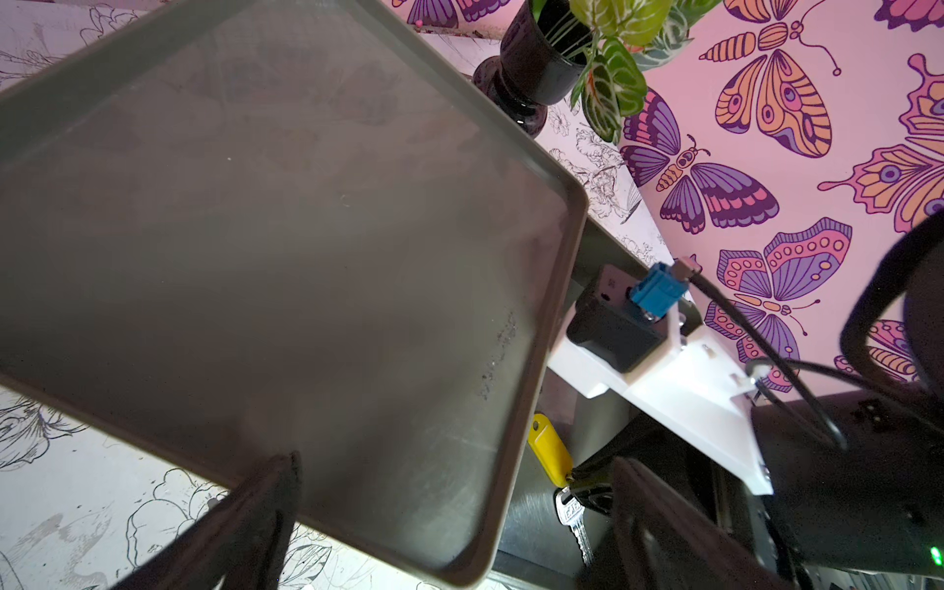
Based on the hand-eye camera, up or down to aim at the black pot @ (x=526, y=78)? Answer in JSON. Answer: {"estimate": "up"}
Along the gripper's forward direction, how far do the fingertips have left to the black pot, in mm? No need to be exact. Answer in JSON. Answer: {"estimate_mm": 337}
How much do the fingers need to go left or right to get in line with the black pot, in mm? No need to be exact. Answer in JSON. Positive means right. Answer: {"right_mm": 73}
